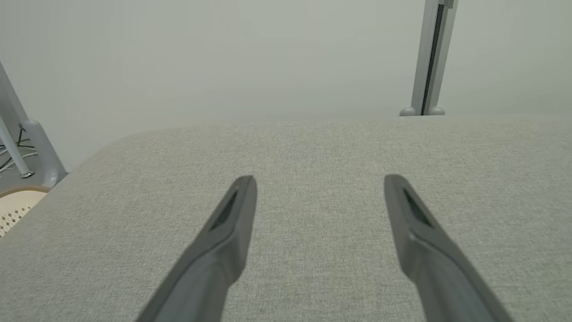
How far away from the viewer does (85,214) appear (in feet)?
1.135

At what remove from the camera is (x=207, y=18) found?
73.0cm

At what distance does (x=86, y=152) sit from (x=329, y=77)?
69.3cm

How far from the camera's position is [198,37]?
0.756 m

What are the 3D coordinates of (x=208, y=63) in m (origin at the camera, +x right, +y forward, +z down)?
(-0.179, 0.785, -0.231)

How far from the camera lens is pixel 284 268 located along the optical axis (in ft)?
0.817

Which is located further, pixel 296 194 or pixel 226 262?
pixel 296 194

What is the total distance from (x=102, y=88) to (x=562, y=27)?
1108 millimetres

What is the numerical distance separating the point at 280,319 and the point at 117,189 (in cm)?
25.0

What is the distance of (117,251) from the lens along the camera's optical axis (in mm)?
289

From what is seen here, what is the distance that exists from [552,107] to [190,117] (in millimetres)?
945

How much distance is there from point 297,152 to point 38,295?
26.9cm

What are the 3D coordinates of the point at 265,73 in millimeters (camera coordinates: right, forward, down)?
(-46, 783, -211)

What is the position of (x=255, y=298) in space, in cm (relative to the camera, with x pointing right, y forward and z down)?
(-2.1, 23.2, 9.8)

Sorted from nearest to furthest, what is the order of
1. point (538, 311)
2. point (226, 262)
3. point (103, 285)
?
1. point (226, 262)
2. point (538, 311)
3. point (103, 285)

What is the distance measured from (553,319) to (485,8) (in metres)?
0.695

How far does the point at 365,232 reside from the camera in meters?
0.269

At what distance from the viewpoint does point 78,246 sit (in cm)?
30.4

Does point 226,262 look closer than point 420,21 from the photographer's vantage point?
Yes

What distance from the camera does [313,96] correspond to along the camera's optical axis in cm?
80.3

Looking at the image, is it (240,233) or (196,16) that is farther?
(196,16)

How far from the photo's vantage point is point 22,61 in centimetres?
81.7

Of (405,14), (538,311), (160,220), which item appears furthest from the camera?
(405,14)
